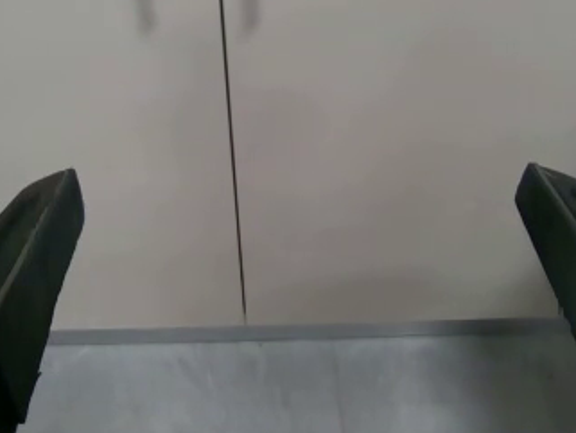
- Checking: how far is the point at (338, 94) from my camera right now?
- 50.4 cm
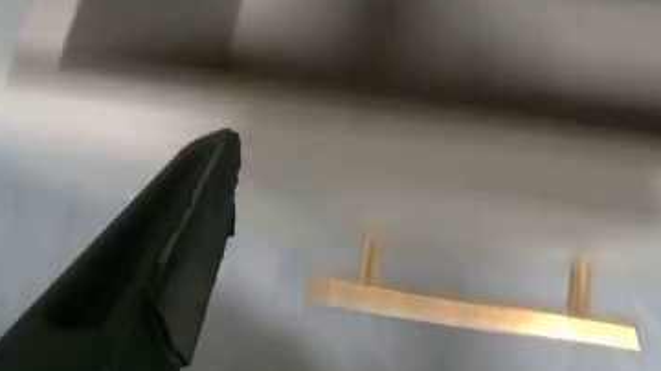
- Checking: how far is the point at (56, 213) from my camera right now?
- 80.0 cm
